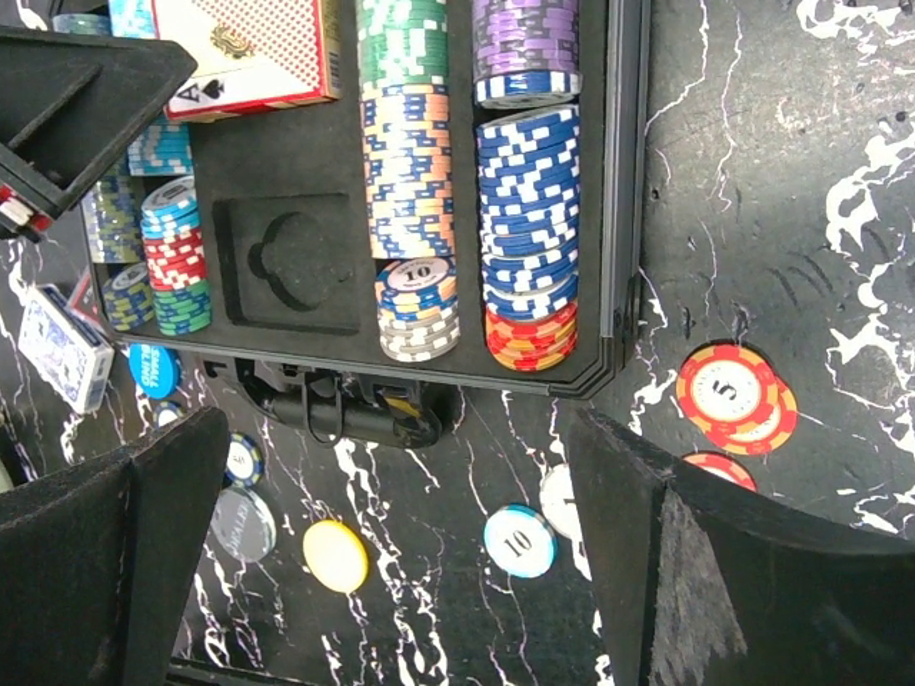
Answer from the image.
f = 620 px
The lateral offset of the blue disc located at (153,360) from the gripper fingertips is 19.1 centimetres left.
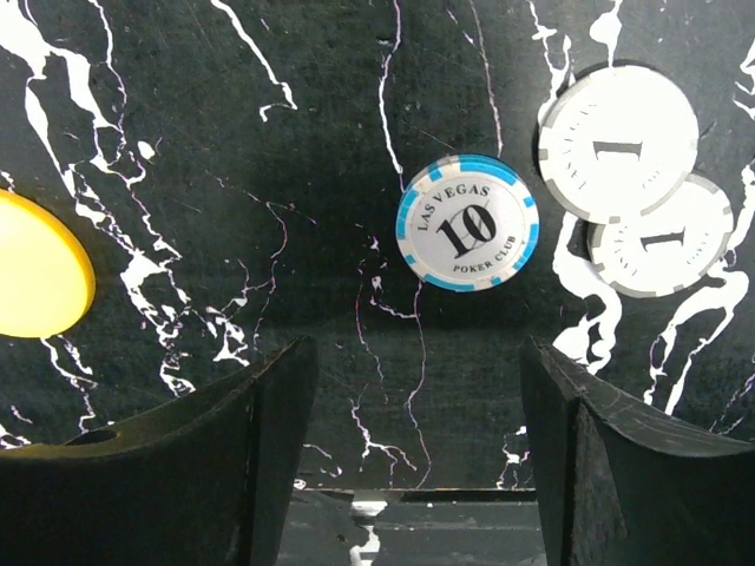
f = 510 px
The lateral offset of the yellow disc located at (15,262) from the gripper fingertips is 11.8 centimetres left.
